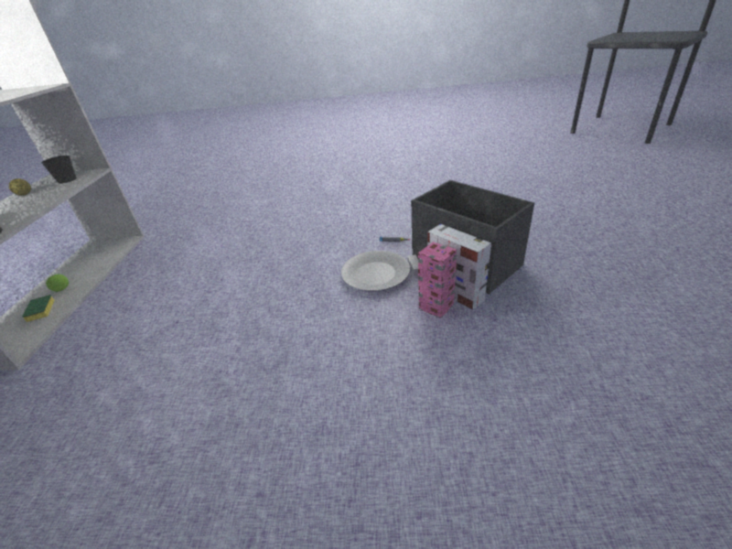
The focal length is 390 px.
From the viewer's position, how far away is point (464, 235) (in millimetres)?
1055

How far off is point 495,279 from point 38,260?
175.5 cm

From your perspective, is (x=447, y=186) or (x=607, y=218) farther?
(x=607, y=218)

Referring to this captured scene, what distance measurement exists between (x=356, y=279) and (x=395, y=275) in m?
0.13

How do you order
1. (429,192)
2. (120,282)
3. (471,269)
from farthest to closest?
(120,282), (429,192), (471,269)

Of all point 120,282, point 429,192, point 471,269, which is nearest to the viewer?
point 471,269

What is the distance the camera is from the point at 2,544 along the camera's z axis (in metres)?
0.70

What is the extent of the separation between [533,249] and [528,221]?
0.21 metres

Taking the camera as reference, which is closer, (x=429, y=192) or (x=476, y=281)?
(x=476, y=281)

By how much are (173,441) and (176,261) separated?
80.4cm

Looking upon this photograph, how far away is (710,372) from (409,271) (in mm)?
783

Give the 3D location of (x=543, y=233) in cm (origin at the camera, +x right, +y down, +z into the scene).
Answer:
(64.0, -14.6, 139.2)

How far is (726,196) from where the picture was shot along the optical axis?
4.913 feet

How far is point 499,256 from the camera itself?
1.09 metres

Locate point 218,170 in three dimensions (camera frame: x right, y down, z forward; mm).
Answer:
(-865, -608, 2265)

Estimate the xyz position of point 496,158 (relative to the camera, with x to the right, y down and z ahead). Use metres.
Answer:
(0.684, -0.607, 2.031)

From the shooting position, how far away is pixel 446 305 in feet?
3.55

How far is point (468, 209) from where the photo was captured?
1298mm

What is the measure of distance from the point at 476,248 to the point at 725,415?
0.60 m

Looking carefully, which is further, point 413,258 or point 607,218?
point 607,218

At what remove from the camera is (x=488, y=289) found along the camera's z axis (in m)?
1.14

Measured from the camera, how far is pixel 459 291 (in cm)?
110.1

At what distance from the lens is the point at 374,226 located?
1547mm
